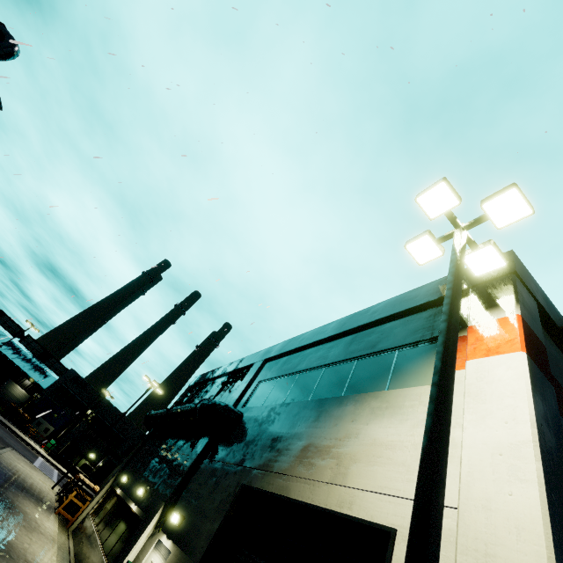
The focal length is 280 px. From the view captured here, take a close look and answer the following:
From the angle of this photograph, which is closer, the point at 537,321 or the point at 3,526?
the point at 537,321

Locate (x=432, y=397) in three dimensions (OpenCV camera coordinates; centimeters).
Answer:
(178, 137, 333)

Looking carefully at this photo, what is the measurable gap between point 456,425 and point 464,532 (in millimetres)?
1691

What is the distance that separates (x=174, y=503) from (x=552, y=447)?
35.8ft

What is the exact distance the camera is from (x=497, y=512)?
3.46 m

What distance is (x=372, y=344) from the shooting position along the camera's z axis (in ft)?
28.9

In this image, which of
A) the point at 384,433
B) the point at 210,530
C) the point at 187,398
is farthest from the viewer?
the point at 187,398

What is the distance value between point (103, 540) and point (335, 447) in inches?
505

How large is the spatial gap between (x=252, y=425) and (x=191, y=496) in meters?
2.89

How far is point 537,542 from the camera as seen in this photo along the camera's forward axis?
3041 millimetres

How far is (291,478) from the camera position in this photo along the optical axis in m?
6.75

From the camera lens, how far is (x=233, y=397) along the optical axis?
44.1 ft

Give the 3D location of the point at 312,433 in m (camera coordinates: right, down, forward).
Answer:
(0.83, 4.05, 7.52)

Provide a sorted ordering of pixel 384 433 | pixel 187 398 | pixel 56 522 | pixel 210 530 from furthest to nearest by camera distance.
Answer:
pixel 187 398
pixel 56 522
pixel 210 530
pixel 384 433

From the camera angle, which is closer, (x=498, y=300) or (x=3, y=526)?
(x=498, y=300)

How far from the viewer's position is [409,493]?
15.0 ft

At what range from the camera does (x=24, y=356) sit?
2016 inches

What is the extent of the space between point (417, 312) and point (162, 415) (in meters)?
15.5

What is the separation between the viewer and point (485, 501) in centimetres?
363

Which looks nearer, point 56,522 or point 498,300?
point 498,300

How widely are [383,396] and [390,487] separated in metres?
2.09

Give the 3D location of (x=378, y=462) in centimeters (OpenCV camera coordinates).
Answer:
(187, 348, 543)

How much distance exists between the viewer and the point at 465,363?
554 cm
